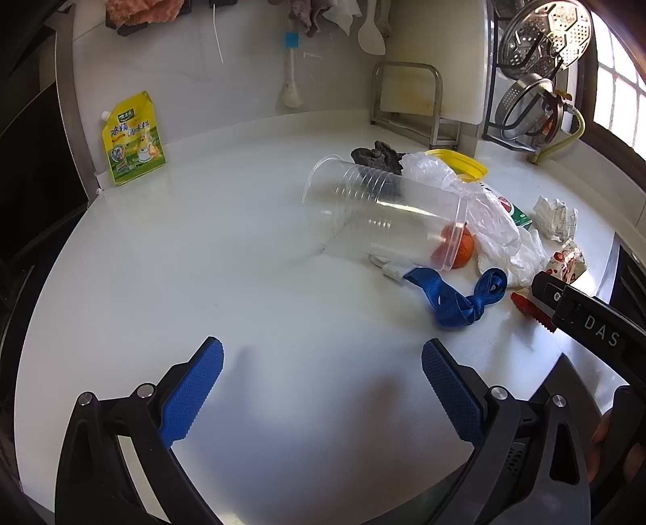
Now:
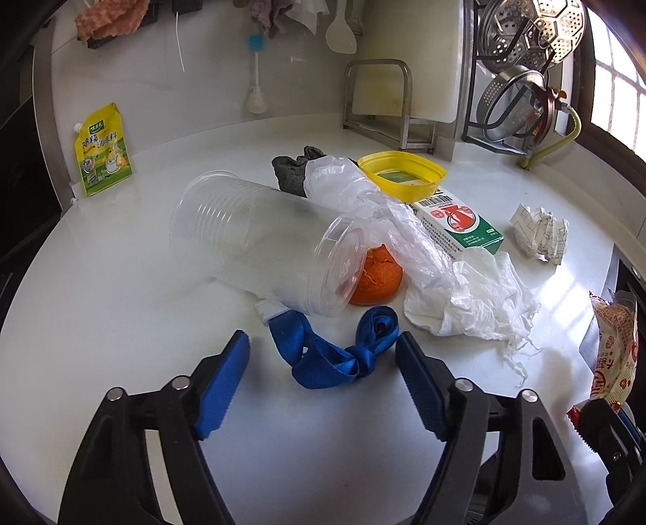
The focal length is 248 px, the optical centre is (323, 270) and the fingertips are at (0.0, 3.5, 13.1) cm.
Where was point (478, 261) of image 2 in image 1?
[521, 236]
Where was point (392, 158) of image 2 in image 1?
[442, 155]
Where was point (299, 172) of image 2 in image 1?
[377, 163]
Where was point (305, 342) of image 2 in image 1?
[440, 292]
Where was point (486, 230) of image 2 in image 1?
[520, 215]
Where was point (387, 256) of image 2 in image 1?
[466, 230]
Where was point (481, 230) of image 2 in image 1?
[516, 215]
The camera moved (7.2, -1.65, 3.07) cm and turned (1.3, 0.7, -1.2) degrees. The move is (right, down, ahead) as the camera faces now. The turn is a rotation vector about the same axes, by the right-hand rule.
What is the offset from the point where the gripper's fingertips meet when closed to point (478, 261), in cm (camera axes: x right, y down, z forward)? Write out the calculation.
Same point in image 1: (521, 236)
Lens distortion: too large to triangulate
Depth ≈ 13.6 cm
Right of the camera ≈ 9.9 cm
Down from the camera ≈ -0.6 cm
Offset = (right, down, depth) − fingertips = (9.9, -0.6, 13.6) − (0.0, 3.5, 13.1) = (9.9, -4.1, 0.5) cm
Would closing now pinch that exact spot? no
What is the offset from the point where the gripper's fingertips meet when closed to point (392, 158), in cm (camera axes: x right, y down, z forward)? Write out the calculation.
Same point in image 1: (442, 155)
Lens distortion: too large to triangulate
Depth ≈ 22.2 cm
Right of the camera ≈ 6.9 cm
Down from the camera ≈ -11.1 cm
Offset = (right, down, depth) − fingertips = (6.9, -11.1, 22.2) − (0.0, 3.5, 13.1) = (6.9, -14.6, 9.1) cm
Would closing now pinch that exact spot? no
